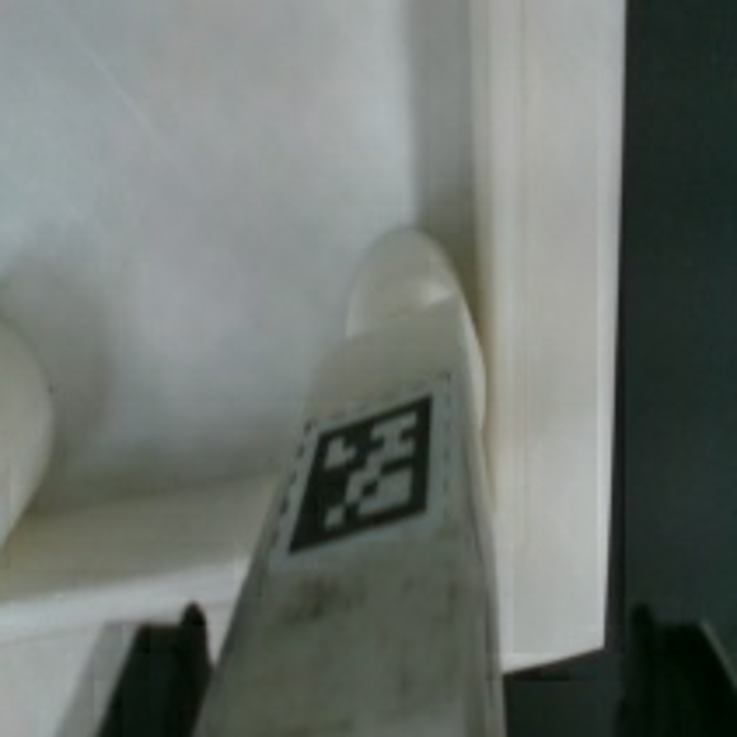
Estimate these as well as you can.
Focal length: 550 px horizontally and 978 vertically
<question>How far away from the viewer does the leg at (375, 508) sit (cm)?</question>
<answer>around 8.1 centimeters</answer>
<question>I'm wondering how far the panel at (193, 228) is from the leg at (375, 508). Give it in cm.</question>
<answer>around 8.7 centimeters</answer>
<question>How much distance separates the camera from the panel at (193, 228) (cm)?</question>
<answer>around 14.7 centimeters</answer>
<question>Not the pixel distance, the real one: how far is point (291, 218) from point (200, 413) (cm)?</question>
<answer>around 4.1 centimeters</answer>
<question>What's the range from the camera to point (71, 679) (cm)?</question>
<answer>around 14.4 centimeters</answer>
<question>Point (291, 218) is less than 7.3 centimeters from camera, true?</question>
<answer>no</answer>
